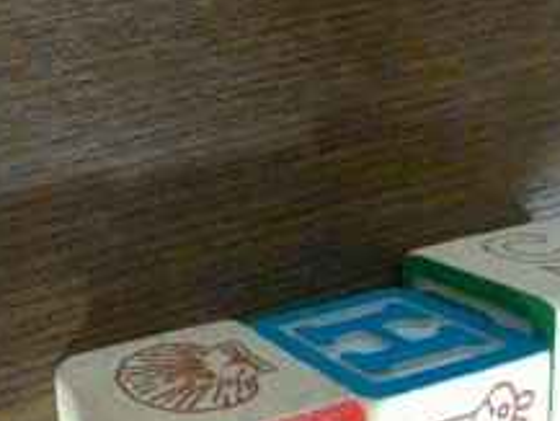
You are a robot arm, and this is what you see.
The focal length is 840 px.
**Question:** Ranking the spot at pixel [535, 68] and the spot at pixel [329, 311] by distance from the camera, which comes out farther?
**Answer:** the spot at pixel [535, 68]

**Question:** Guess how far the spot at pixel [334, 375] is from the lens. Round it.
**Answer:** ~11 cm

**Question:** What depth does the camera see the spot at pixel [212, 378] at? Round it.
**Answer:** ~11 cm

**Question:** quick q: the spot at pixel [507, 133] farther from cam than the spot at pixel [192, 164]? Answer yes or no.
**Answer:** yes

**Question:** The spot at pixel [507, 133] is how far from the spot at pixel [334, 375]? Round it.
**Answer:** ~6 cm

**Question:** If I'm looking through this camera, how far away is the spot at pixel [220, 164]? Round it.
**Answer:** ~12 cm

